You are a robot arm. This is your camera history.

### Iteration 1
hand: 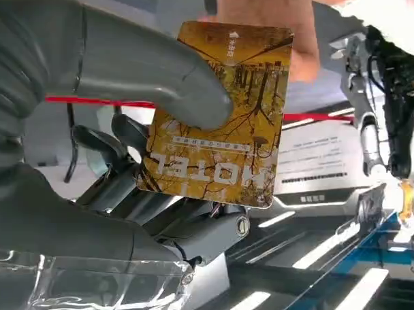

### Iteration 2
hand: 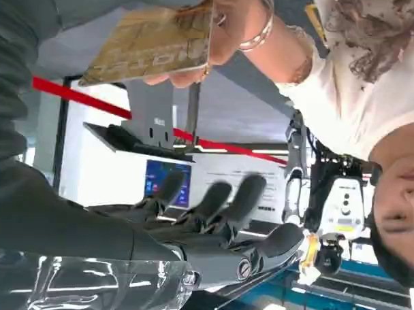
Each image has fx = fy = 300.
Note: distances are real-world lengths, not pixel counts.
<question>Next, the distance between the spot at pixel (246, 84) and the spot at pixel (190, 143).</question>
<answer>1.71 m</answer>
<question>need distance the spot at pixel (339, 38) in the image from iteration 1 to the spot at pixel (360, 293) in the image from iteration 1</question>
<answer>2.64 m</answer>
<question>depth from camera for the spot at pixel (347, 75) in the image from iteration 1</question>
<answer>1.73 m</answer>
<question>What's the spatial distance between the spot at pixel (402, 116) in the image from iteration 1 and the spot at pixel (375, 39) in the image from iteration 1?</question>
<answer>0.49 m</answer>
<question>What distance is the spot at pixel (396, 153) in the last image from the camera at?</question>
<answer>0.61 m</answer>
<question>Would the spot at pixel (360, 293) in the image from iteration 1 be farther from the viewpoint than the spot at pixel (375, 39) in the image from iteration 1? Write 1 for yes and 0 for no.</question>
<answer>1</answer>
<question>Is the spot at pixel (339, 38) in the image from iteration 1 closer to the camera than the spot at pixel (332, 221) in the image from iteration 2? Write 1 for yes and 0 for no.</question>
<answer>0</answer>
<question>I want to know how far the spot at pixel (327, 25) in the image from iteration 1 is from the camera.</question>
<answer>2.72 m</answer>
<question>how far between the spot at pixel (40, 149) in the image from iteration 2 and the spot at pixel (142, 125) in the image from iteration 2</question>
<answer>2.63 m</answer>
